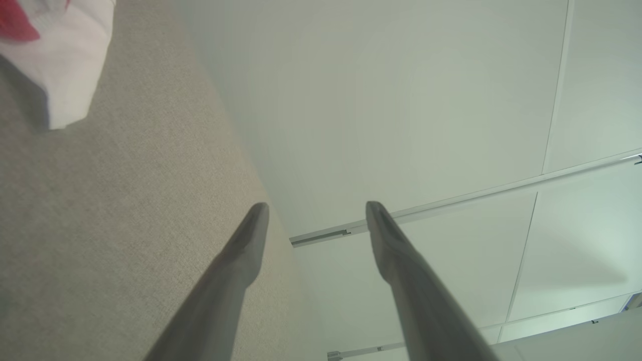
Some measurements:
[INFO] camera range to the garment at x=64, y=60: 15 centimeters
[INFO] depth reading for the spot at x=350, y=147: 82 centimeters
[INFO] the spot at x=494, y=201 distance from lens: 91 centimeters
